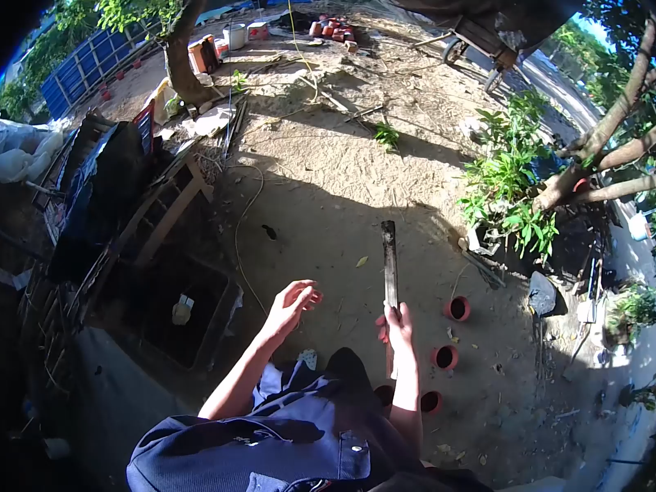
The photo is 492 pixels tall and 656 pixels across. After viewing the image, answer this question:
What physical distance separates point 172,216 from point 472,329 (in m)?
2.036

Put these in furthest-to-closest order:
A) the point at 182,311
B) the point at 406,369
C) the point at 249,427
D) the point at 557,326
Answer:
the point at 557,326
the point at 182,311
the point at 406,369
the point at 249,427

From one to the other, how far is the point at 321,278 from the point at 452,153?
1.531m

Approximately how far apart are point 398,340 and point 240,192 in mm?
1559

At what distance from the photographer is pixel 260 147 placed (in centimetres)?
187.6

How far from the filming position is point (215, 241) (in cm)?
151.2

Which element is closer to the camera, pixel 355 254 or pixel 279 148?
pixel 355 254

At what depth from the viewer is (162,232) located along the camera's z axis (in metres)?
1.206

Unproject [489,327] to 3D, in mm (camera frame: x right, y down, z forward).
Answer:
(1151, 585, 1475)

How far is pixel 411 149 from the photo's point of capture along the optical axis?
6.640 ft

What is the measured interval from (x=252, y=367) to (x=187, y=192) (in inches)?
48.41

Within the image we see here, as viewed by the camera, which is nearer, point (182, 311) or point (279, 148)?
point (182, 311)

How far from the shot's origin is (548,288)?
1.492 m

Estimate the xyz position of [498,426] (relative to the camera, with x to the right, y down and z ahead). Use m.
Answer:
(1.215, 1.330, 1.171)

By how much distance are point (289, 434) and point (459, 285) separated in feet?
5.329

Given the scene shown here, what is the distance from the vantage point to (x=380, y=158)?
1.872 m

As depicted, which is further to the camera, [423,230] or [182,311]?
[423,230]

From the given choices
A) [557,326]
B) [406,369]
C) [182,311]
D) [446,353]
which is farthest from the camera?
[557,326]

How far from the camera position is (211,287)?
120.9 cm

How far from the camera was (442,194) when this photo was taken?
71.04 inches

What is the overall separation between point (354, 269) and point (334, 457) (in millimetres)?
1407

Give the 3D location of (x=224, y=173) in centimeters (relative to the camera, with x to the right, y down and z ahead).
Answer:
(-79.5, -55.6, 176.7)

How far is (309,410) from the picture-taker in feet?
1.222
